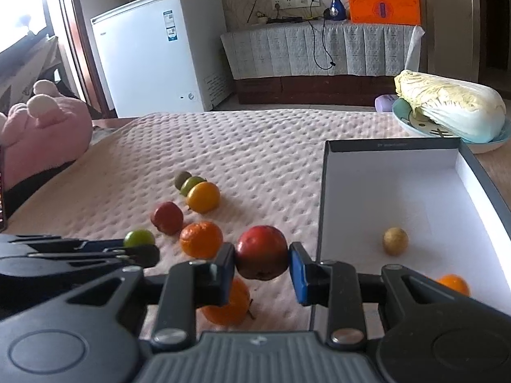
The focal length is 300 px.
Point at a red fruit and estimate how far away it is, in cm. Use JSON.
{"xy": [260, 249], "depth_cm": 13.2}
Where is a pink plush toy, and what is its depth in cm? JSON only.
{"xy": [47, 131], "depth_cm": 45.0}
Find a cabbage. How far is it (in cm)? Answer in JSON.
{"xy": [471, 109], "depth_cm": 33.1}
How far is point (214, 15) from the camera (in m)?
1.872
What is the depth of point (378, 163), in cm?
33.9
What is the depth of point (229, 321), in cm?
20.4
